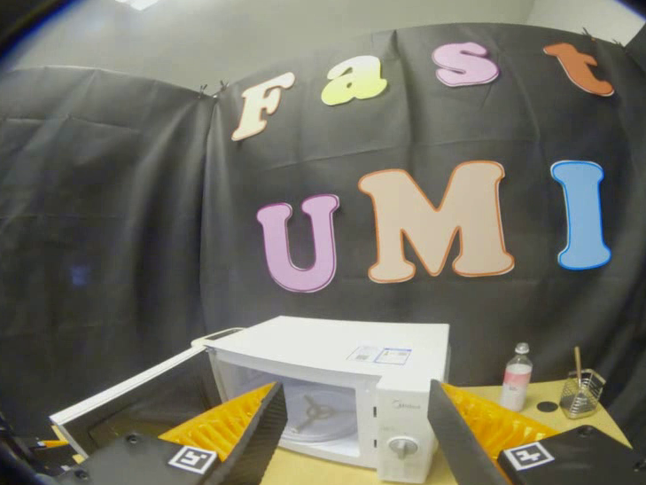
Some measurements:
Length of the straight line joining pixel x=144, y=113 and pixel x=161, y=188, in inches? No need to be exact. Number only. 16
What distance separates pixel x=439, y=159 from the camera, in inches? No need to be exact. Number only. 26
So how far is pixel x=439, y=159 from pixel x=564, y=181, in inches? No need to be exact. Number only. 13
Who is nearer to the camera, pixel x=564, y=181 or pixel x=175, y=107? pixel x=564, y=181
